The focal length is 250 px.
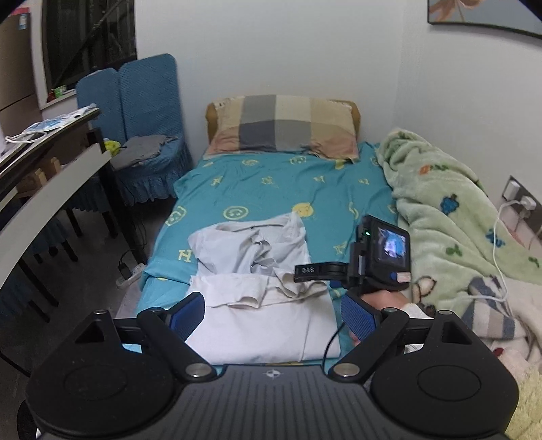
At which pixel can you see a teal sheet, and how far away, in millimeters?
(271, 190), 873 millimeters

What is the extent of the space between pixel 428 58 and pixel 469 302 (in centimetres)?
121.4

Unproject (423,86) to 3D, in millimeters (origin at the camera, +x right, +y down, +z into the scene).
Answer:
(779, -777, 967)

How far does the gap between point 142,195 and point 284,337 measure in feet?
3.599

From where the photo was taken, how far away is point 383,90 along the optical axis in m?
1.259

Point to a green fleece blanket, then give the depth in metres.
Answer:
[447,217], 0.503 metres

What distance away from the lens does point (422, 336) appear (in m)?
0.083

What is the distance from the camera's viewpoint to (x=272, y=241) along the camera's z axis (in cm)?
63.8

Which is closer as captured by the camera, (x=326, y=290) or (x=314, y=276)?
(x=314, y=276)

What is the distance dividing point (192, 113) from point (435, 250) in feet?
4.759

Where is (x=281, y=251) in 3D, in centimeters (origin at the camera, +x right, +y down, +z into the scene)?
(1.9, 3.7, 59.2)

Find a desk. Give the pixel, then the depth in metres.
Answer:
[62,188], 0.549 metres

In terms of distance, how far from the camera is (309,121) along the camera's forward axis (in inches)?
44.92

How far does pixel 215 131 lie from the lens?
4.151 feet

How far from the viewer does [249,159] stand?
105.5 centimetres

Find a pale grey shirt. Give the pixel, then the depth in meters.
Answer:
(261,288), 0.501 meters

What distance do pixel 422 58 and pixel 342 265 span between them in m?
1.309

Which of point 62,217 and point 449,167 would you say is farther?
point 62,217

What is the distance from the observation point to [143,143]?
3.842 ft

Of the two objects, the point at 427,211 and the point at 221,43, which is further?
the point at 221,43

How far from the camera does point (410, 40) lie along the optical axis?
3.086 ft

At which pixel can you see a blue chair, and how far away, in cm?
(149, 101), 120.6 cm

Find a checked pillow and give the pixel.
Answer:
(285,127)
